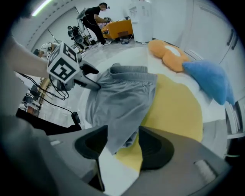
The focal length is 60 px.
The point at (159, 107) is it farther from camera than the point at (153, 63)?
Answer:
no
The point at (96, 53) is it farther from camera than the point at (131, 63)?
Answer:
yes
The point at (169, 115) is it farther from camera than the point at (84, 92)?
Answer:
no
From this vantage point, how far off is the point at (173, 70)? Give it in mm. Roughly is fine.
Answer:
227
